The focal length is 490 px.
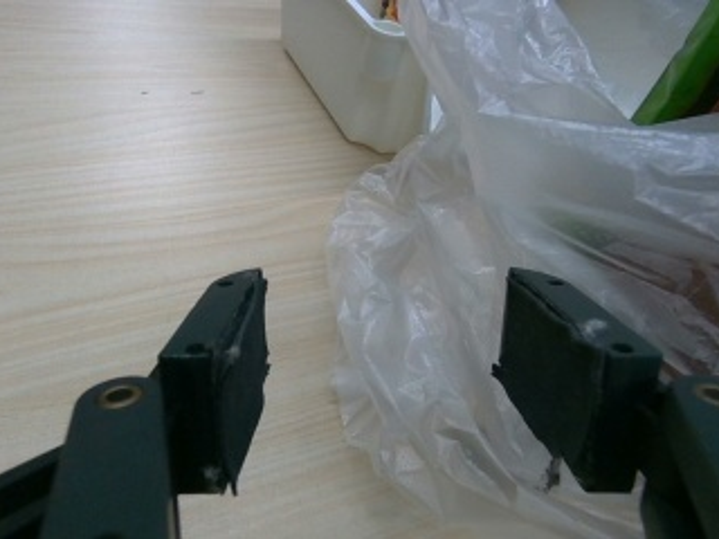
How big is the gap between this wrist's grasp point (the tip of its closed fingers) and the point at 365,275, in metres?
0.089

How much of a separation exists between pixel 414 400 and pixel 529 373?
71 millimetres

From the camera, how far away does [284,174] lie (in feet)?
0.914

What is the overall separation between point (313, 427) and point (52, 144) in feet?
0.680

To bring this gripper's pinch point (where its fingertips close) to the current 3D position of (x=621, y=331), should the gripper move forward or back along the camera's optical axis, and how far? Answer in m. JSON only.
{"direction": "back", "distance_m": 0.036}

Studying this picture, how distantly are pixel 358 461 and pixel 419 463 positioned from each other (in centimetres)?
2.8

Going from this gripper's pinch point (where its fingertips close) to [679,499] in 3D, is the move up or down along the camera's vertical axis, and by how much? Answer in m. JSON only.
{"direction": "down", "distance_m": 0.024}

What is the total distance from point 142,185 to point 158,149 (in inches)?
1.31

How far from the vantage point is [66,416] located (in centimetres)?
16.1

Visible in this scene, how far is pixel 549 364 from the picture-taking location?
87mm

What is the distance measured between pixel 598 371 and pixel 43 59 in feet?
1.220

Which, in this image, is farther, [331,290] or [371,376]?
[331,290]

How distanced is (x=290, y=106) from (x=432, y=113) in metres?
0.109

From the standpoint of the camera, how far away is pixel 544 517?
150mm

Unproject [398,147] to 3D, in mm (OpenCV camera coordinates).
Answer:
(24, -75, 300)

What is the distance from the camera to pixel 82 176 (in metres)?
0.242

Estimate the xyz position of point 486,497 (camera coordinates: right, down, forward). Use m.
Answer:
(0.039, 0.070, 0.149)

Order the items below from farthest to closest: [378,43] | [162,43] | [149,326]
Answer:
[162,43]
[378,43]
[149,326]

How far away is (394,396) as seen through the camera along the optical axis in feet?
0.531

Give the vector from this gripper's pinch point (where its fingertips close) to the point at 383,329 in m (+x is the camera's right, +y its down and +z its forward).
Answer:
(0.002, 0.016, 0.072)

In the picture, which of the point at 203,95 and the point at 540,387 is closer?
the point at 540,387

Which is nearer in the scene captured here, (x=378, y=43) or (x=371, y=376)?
(x=371, y=376)

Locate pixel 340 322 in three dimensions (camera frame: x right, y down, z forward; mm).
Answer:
(-8, 21, 194)

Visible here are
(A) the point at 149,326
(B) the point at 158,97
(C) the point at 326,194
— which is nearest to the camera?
(A) the point at 149,326

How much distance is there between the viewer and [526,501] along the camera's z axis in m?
0.147

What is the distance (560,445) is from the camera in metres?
0.083

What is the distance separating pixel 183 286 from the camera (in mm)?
208
